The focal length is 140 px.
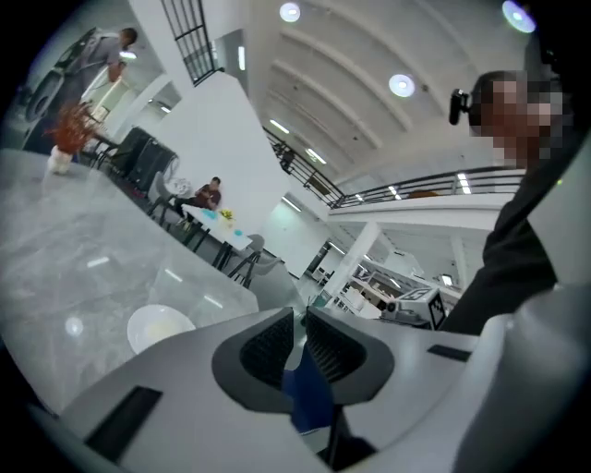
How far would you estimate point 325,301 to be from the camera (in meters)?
2.33

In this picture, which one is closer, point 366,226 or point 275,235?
point 366,226

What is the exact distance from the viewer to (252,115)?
2609 mm

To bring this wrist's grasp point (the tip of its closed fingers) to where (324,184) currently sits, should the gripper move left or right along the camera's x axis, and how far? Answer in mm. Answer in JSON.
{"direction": "right", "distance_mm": 997}

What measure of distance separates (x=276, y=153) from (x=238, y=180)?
7.807ft

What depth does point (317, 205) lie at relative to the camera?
15.648 feet

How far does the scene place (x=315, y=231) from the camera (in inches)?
230.31

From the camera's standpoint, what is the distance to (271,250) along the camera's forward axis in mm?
5432

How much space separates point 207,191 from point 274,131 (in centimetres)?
591.1

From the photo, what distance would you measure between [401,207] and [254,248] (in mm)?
2575

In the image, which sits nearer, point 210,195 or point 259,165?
point 210,195

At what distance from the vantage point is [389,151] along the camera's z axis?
3.75 m

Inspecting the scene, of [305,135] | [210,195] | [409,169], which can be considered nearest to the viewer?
[210,195]

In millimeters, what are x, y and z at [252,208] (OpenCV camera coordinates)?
(-973, -657, 2908)

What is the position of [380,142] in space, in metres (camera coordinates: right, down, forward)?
(3.038, -3.496, 4.044)

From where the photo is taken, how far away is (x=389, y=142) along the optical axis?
385.9 centimetres

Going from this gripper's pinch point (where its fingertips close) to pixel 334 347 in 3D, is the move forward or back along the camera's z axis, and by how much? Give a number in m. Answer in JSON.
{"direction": "back", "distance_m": 0.037}

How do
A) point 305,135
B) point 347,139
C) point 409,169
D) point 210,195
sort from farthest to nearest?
point 305,135
point 347,139
point 409,169
point 210,195

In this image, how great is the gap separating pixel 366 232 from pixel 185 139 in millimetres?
4419

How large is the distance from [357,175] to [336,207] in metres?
1.67

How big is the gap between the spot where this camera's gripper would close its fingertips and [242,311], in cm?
44.3

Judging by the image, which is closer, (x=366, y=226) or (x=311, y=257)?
(x=366, y=226)

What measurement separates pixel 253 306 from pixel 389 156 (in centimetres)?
532.9

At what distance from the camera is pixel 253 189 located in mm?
2854

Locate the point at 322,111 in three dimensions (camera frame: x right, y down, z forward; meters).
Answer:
(1.003, -5.055, 4.351)

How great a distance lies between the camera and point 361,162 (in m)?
5.19

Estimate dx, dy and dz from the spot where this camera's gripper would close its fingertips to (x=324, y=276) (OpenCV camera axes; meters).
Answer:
(1.161, 1.593, 5.718)
